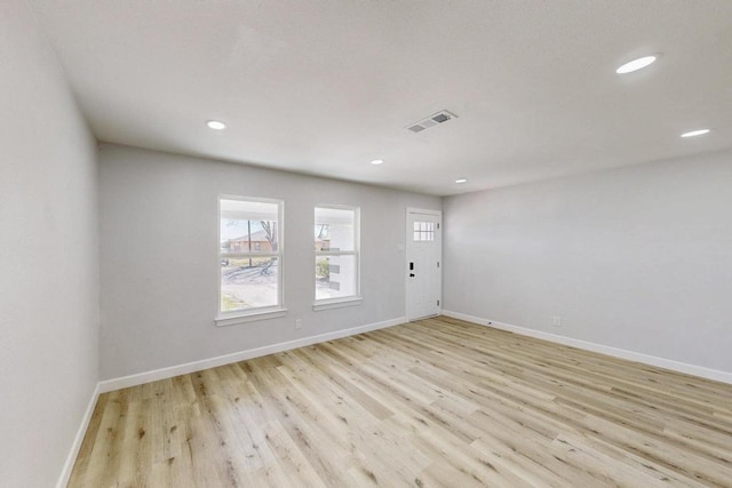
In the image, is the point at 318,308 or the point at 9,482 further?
the point at 318,308

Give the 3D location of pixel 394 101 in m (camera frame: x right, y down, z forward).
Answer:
(0.20, -1.01, 2.07)

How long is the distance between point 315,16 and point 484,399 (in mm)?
3183

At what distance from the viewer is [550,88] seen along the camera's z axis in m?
1.89

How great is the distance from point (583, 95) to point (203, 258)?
12.7ft

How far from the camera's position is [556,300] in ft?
14.5

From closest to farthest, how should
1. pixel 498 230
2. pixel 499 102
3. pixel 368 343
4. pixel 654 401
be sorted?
pixel 499 102, pixel 654 401, pixel 368 343, pixel 498 230

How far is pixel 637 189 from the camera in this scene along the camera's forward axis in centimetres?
371

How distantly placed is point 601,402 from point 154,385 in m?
4.36

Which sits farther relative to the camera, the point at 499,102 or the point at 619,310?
the point at 619,310

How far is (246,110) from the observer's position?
2229 mm

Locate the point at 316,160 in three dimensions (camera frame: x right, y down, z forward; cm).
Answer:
(-59, -100, 351)

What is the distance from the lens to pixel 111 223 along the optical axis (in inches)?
116

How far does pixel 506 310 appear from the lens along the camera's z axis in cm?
505

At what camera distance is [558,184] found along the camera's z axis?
441 centimetres

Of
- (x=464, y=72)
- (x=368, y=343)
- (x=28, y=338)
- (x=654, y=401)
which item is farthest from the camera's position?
(x=368, y=343)

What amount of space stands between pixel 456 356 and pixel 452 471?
207cm

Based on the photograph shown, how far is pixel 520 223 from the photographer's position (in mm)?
4863

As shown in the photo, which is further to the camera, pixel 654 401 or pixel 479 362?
pixel 479 362

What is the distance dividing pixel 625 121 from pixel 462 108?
4.68 feet

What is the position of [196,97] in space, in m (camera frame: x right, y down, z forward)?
(-1.18, -1.01, 2.04)

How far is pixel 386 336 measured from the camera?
4.68 meters

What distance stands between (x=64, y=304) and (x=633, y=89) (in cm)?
386
